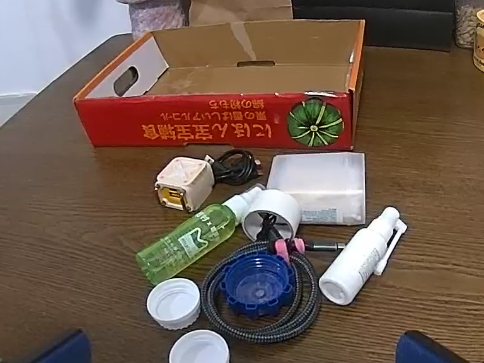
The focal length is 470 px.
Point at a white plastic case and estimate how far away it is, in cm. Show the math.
Location: (323, 181)
Edges: (269, 189), (365, 189)
Size in pixels = 365 - 269 = 96 px
Real size ≈ 8.0 cm
Distance = focal length * real size / size in pixels = 470 * 8.0 / 96 = 39.2 cm
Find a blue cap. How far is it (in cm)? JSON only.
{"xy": [260, 287], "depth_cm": 34.6}
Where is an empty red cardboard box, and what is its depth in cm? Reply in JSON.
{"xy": [219, 121], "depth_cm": 49.4}
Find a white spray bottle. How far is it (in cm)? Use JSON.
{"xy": [361, 255], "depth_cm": 34.1}
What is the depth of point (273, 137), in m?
0.492
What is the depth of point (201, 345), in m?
0.317
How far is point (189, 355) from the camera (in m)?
0.312
